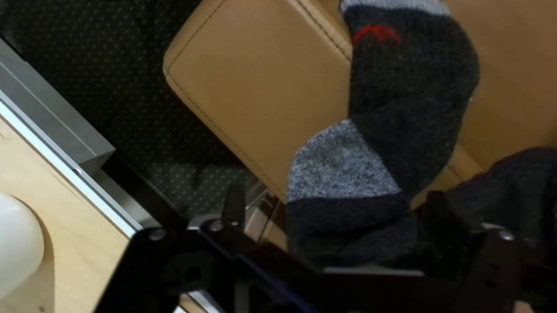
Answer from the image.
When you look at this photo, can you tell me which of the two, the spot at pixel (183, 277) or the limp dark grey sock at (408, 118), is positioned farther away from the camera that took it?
the limp dark grey sock at (408, 118)

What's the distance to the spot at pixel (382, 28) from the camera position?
19.4 centimeters

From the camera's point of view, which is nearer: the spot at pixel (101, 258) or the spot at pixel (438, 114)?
the spot at pixel (438, 114)

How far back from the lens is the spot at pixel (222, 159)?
98.8 centimeters

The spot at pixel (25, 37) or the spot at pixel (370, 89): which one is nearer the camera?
the spot at pixel (370, 89)

